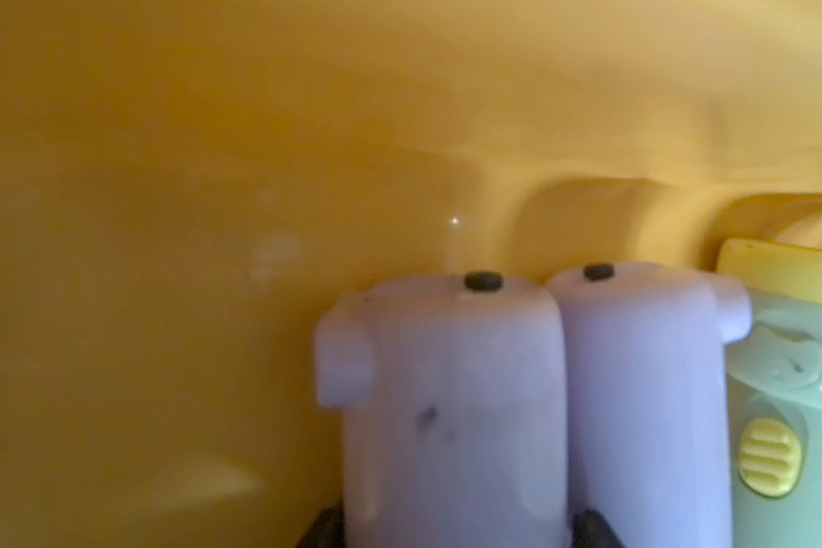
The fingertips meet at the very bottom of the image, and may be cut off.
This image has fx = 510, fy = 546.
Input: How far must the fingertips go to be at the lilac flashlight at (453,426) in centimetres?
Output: 3.4 cm
